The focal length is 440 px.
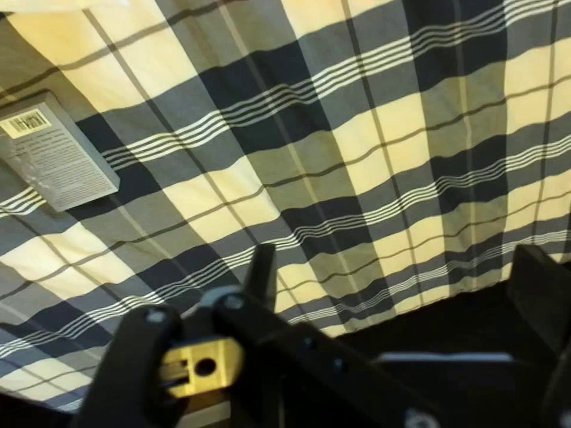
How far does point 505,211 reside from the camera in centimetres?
98.9

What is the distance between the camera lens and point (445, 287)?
119.0 cm

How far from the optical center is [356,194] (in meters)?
0.850

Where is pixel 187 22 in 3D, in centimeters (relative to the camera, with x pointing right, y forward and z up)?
(-12.6, 57.4, 24.9)

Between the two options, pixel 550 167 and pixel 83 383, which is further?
pixel 83 383

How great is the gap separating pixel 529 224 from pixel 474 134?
38.6 centimetres

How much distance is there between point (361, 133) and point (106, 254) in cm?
51.1

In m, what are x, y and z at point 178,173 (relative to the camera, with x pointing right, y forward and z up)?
(-0.176, 0.734, 0.066)

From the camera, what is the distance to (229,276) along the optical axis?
0.948 meters

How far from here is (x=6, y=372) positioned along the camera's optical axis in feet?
3.252

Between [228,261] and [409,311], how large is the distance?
2.035 ft

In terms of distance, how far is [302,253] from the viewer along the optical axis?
958 millimetres

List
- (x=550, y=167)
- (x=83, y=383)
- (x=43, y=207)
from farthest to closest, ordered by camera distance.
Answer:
(x=83, y=383)
(x=550, y=167)
(x=43, y=207)

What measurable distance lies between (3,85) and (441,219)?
82.9 cm

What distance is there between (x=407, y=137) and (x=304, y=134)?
0.650 feet

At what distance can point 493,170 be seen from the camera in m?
0.884

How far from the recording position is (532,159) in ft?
2.889

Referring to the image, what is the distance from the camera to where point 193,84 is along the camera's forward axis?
635mm

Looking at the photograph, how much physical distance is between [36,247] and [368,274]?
702 millimetres

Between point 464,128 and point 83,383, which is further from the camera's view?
point 83,383

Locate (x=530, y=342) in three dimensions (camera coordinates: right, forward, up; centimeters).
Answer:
(70.9, 122.8, -37.4)

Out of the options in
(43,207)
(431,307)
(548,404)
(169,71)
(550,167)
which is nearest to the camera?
(548,404)

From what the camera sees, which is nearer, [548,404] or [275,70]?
[548,404]
